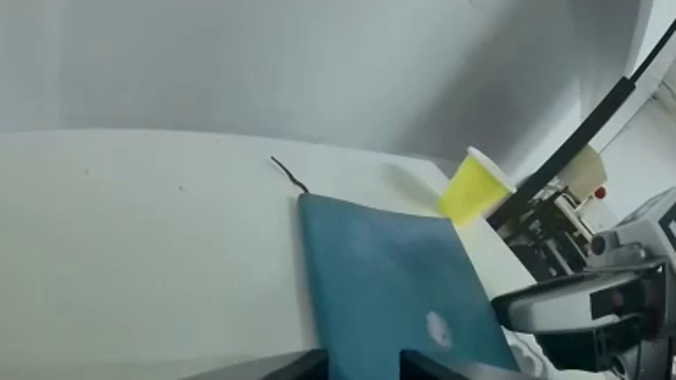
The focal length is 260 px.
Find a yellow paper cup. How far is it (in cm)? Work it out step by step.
Position in the image: (477, 187)
Edge pixels: (453, 178), (493, 204)
Apparent span = sqrt((493 - 453)^2 + (204 - 178)^2) = 48 px
Actual span ≈ 5.6 cm
Depth = focal length * actual span / apparent span = 260 * 5.6 / 48 = 30.3 cm
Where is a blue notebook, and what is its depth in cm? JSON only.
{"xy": [395, 284], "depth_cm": 17.4}
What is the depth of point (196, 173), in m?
0.158
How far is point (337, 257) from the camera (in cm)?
16.9
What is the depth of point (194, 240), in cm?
12.9
